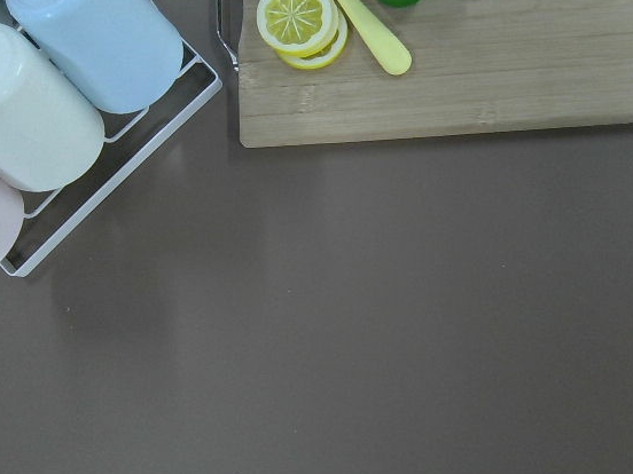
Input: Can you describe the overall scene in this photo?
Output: A plain dark grey-brown surface fills most of the view. In the upper left, pastel cups lie on a light-coloured rack, and along the top is a cutting board holding lemon slices, a yellow-green handle and a bit of something green.
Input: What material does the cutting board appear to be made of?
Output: Wood or bamboo
Input: Which has the lower depth value, pixel 231,60 or pixel 427,443?
Output: Pixel 427,443
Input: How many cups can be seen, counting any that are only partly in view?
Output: Three cups can be seen.
Input: Camera distance of pixel 576,279, in millimeters?
Output: About 385 mm
Input: Please tell me the depth of the cup rack at 122,140 as seen from the camera. Give it in millimeters.
Output: About 435 mm
